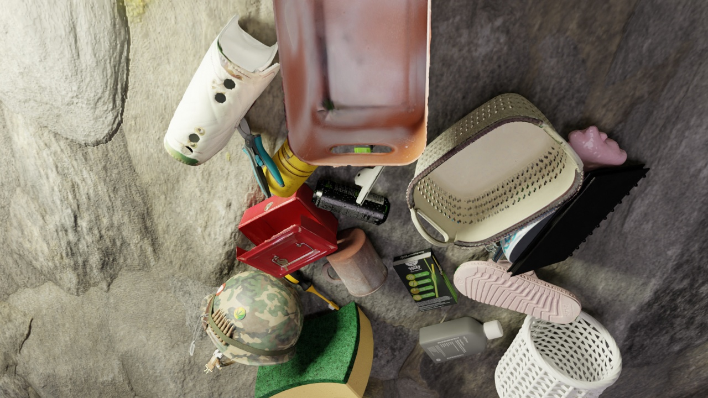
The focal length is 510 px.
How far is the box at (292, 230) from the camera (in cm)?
95.7
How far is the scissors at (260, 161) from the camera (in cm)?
84.0
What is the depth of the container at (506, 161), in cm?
78.3
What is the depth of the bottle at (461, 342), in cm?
112.3
